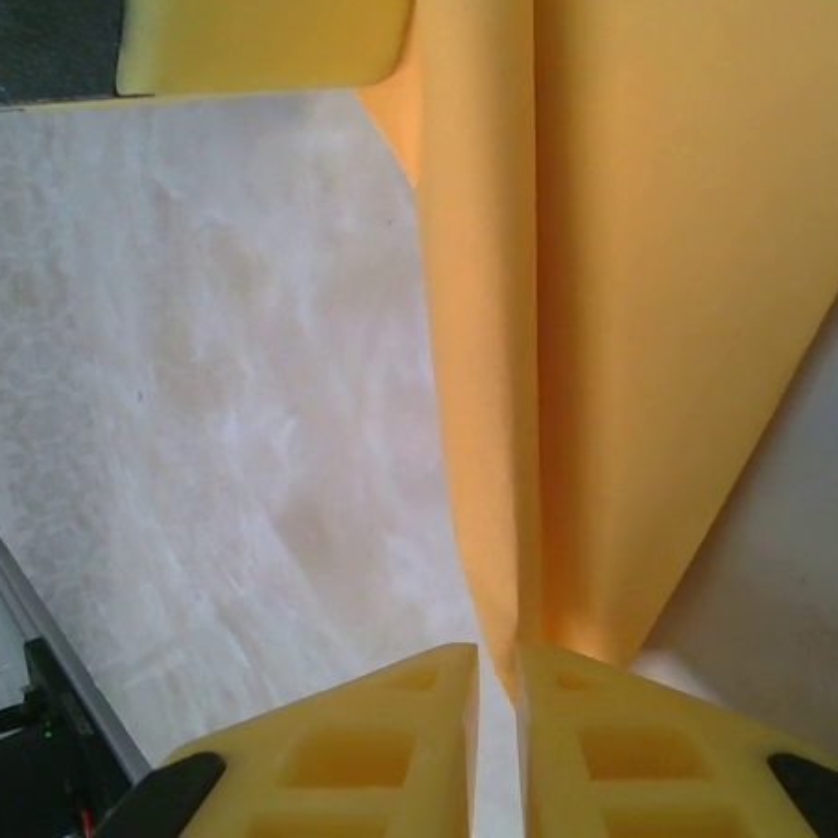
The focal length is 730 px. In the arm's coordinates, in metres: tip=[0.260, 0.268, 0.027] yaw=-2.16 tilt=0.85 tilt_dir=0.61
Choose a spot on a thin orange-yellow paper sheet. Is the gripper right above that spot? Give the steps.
Thin orange-yellow paper sheet: at (656, 144)
Spot straight below the gripper: (550, 650)
Gap right in the picture ~ 0.016 m
Gap up in the picture ~ 0.065 m
Picture right, in the arm's axes = (cos(yaw), sin(yaw)) = (cos(-2.16), sin(-2.16)) = (-0.556, -0.831)
Picture up, in the arm's axes = (-sin(yaw), cos(yaw)) = (0.831, -0.556)
Move = gap right * picture right + gap up * picture up = 0.016 * (-0.556, -0.831) + 0.065 * (0.831, -0.556) = (0.045, -0.049) m
Goal = tip + move = (0.260, 0.268) + (0.045, -0.049) = (0.305, 0.219) m
Length of the move = sqrt(0.045**2 + (-0.049)**2) = 0.067 m
Lined up (within 0.02 m)? 0.067 >= 0.02, so no
